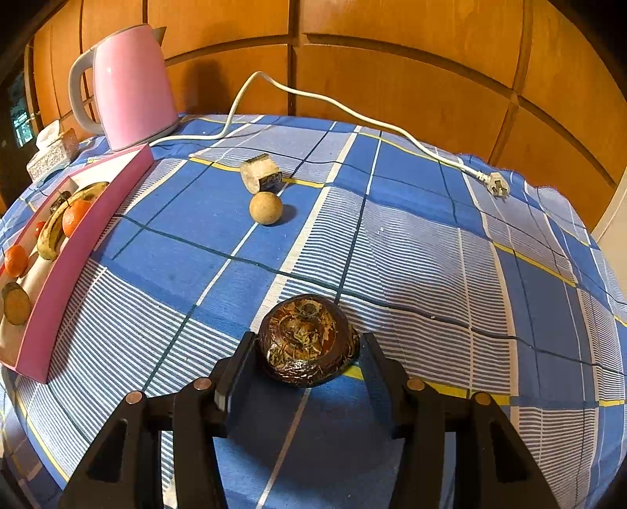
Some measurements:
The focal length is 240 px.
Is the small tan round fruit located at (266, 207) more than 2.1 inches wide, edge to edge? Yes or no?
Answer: No.
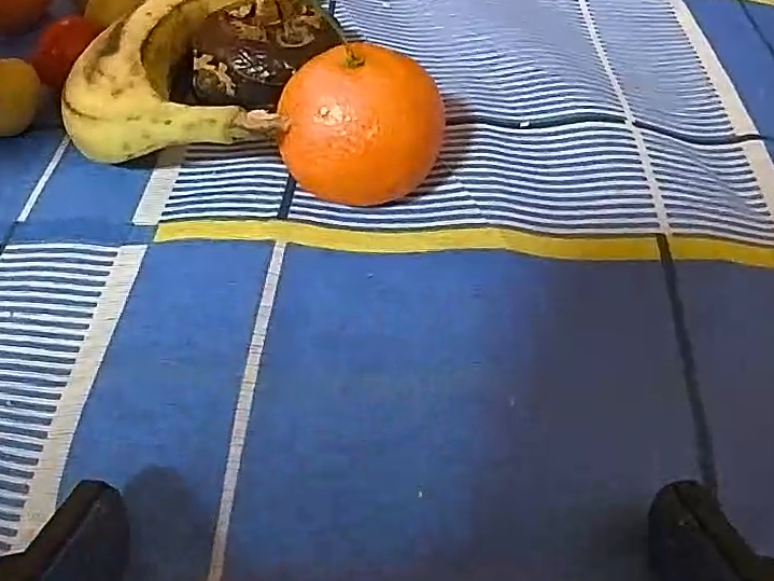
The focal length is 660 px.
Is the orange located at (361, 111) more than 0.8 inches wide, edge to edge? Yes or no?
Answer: Yes.
